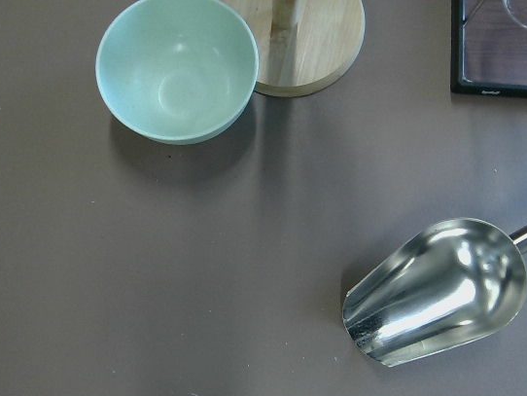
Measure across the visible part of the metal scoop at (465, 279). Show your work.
True size ~ 9.5 cm
Edge pixels: (446, 221), (484, 335)
Apparent size = sqrt((484 - 446)**2 + (335 - 221)**2) = 120 px
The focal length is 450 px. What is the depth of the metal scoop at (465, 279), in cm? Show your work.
Distance = focal length * true size / apparent size = 450 * 9.5 / 120 = 35.6 cm
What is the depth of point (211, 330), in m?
0.391
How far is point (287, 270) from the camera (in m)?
0.400
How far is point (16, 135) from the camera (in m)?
0.421
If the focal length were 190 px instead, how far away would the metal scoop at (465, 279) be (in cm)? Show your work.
Distance = focal length * true size / apparent size = 190 * 9.5 / 120 = 15.0 cm
